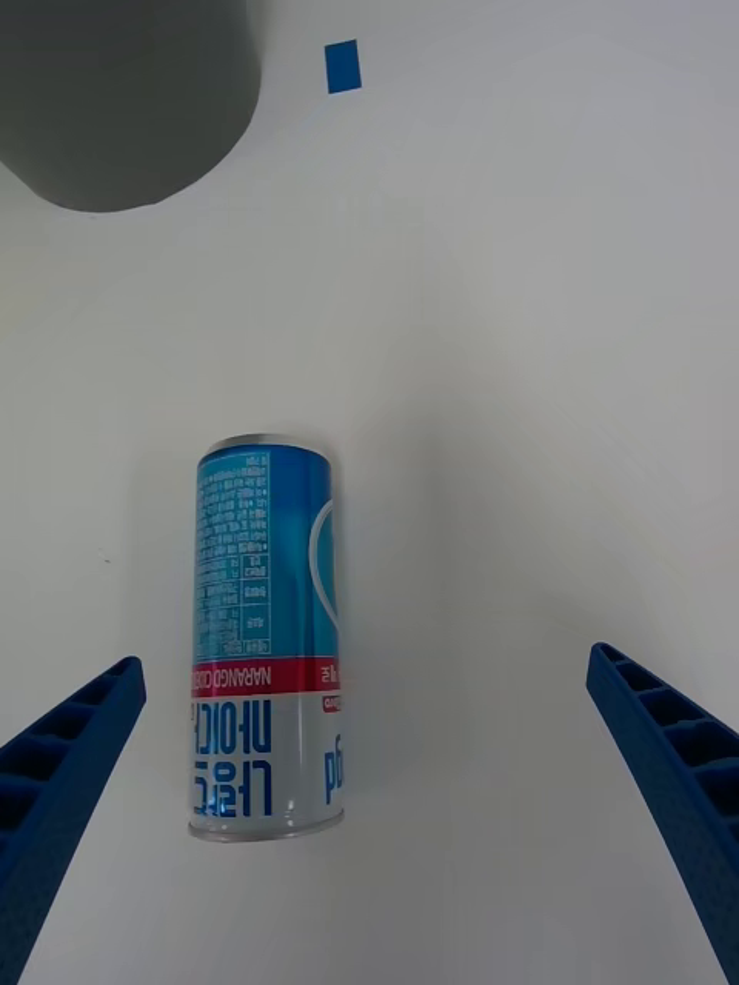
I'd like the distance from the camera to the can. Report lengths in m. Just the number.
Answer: 0.190
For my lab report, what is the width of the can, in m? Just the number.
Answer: 0.049
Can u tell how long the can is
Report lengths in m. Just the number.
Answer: 0.131
